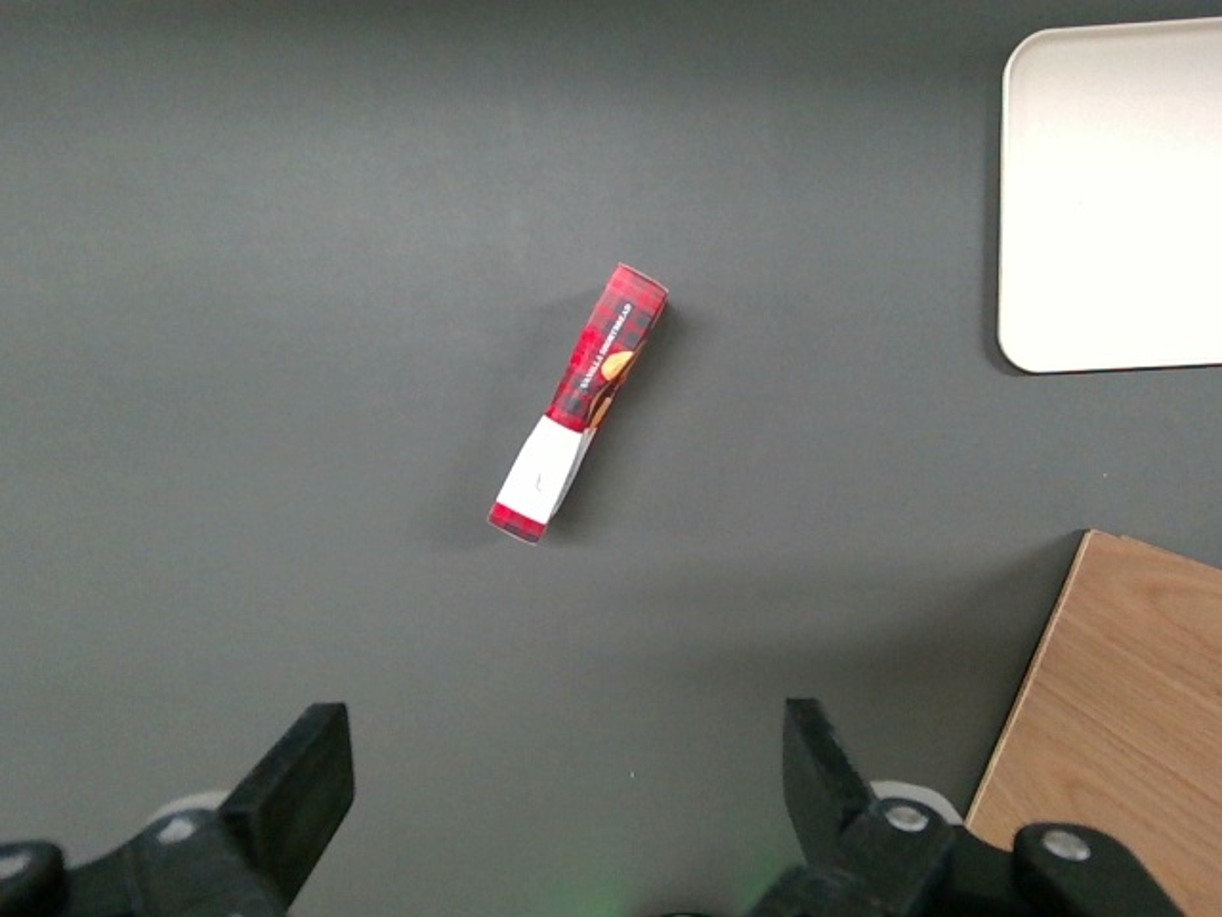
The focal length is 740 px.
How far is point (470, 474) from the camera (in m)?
0.642
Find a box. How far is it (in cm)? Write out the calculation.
Position in the image: (581, 404)
Endpoints: (510, 533), (644, 278)
Apparent span = √((644 - 510)² + (533 - 278)²) = 288 px
True span ≈ 20.8 cm
Distance from the camera = focal length × true span / apparent span = 740 × 20.8 / 288 = 53.4 cm
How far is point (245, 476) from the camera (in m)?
0.647
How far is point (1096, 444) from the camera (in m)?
0.625
